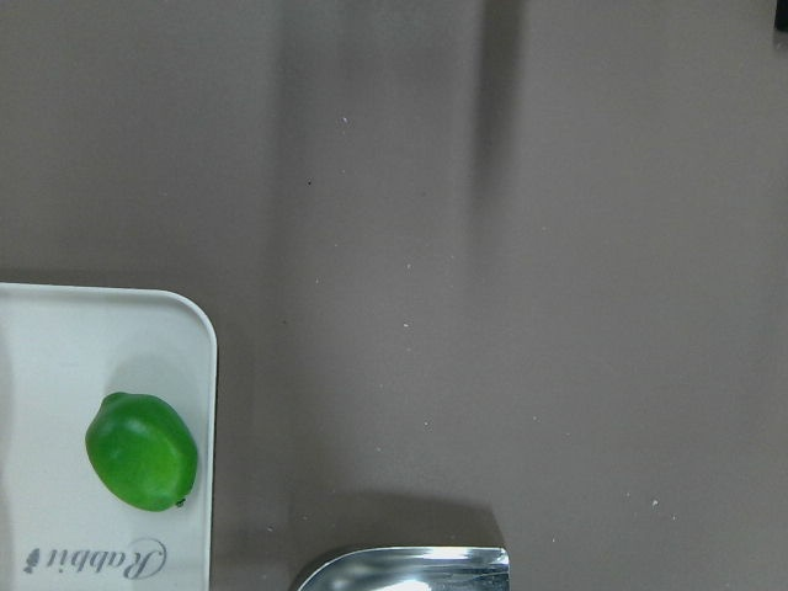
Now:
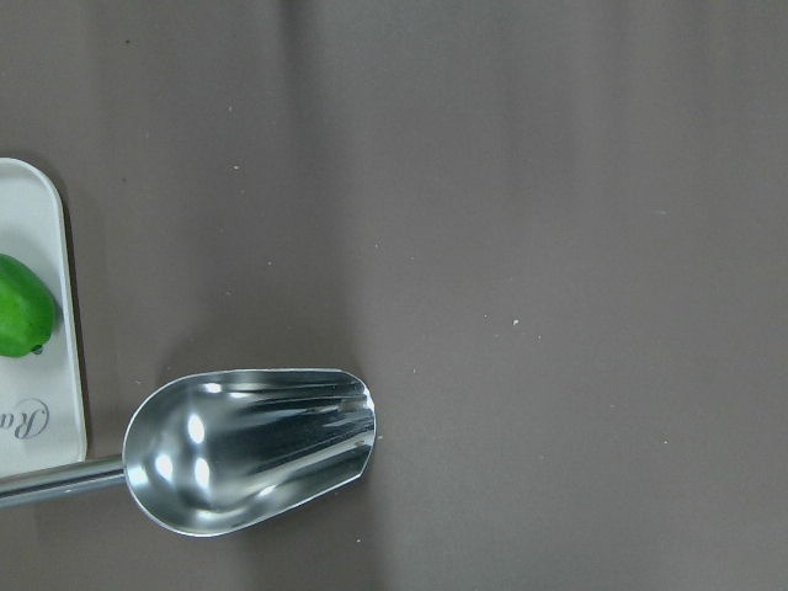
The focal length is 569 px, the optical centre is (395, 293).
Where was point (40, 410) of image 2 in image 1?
[156, 551]
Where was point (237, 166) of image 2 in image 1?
[407, 324]
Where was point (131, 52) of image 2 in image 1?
[311, 194]
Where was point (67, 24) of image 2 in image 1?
[245, 153]
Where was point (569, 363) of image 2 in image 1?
[696, 544]
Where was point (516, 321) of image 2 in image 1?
[655, 502]
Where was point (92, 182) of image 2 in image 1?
[250, 321]
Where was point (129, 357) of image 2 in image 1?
[265, 504]
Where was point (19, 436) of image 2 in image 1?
[128, 576]
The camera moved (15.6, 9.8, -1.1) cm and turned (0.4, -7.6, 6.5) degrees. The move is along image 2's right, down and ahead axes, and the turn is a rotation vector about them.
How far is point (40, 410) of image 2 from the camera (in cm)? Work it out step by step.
Match in image 1: (156, 551)
Lens distortion: small
Corrected for the turn = (156, 551) rotated by (-0.4, 7.6, -6.5) degrees = (269, 565)
Shift in x = 269 − 40 = 229 px
Pixels from centre = 269 − 395 = -126 px
Depth = (focal length × move right − pixels from centre × move ahead) ÷ shift = (569 × 15.6 − (-126) × (-1.1)) ÷ 229 = (8876.4 − 138.6) ÷ 229 = 8737.8 ÷ 229 = 38.2 cm
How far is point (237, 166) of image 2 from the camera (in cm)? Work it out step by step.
Match in image 1: (407, 324)
Lens distortion: small
Corrected for the turn = (407, 324) rotated by (-0.4, 7.6, -6.5) degrees = (487, 322)
Shift in x = 487 − 237 = 250 px
Pixels from centre = 487 − 395 = 92 px
Depth = (focal length × move right − pixels from centre × move ahead) ÷ shift = (569 × 15.6 − 92 × (-1.1)) ÷ 250 = (8876.4 − (-101.2)) ÷ 250 = 8977.6 ÷ 250 = 35.9 cm
